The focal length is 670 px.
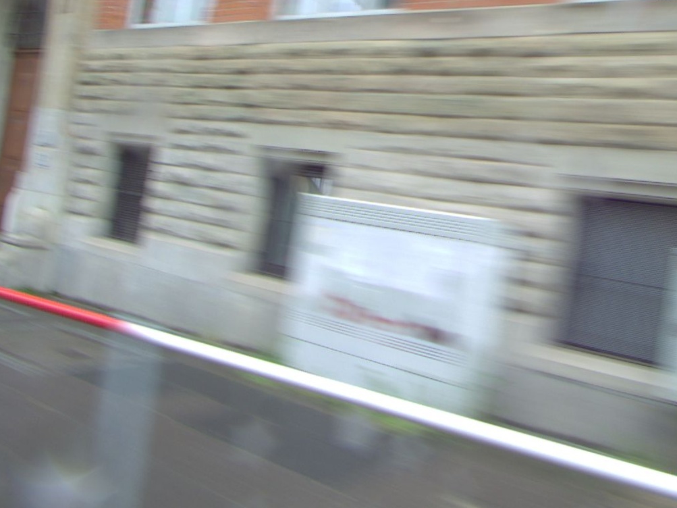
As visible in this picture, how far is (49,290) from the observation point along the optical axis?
9.99 metres

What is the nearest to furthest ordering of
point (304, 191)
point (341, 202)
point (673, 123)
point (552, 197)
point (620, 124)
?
point (673, 123), point (620, 124), point (552, 197), point (341, 202), point (304, 191)

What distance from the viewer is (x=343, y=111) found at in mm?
6758

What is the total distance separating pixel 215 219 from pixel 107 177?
8.49 feet

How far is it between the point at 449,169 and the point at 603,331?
6.26 feet

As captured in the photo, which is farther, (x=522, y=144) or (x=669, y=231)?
(x=522, y=144)

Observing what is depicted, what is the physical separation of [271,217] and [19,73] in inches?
287

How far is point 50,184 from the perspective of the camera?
10.1 meters

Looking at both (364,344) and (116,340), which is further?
(116,340)

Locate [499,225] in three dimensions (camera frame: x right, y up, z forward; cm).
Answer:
(135, 24, 545)

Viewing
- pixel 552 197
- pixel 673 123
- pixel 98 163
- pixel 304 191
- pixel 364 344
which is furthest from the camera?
pixel 98 163

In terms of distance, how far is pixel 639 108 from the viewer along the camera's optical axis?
15.5 feet

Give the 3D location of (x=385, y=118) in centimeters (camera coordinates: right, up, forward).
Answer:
(46, 125, 642)

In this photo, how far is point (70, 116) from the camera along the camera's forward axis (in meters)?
10.1

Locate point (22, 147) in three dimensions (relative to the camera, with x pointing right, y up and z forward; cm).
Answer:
(-515, 171, 1231)

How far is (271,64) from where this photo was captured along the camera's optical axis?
24.8ft

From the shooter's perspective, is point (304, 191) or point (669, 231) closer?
point (669, 231)

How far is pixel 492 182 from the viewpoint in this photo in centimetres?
551

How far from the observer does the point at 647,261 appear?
4.90 meters

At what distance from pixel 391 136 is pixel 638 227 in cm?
248

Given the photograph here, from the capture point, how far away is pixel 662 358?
472cm

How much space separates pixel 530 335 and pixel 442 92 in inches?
89.3

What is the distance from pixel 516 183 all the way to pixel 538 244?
0.53 meters
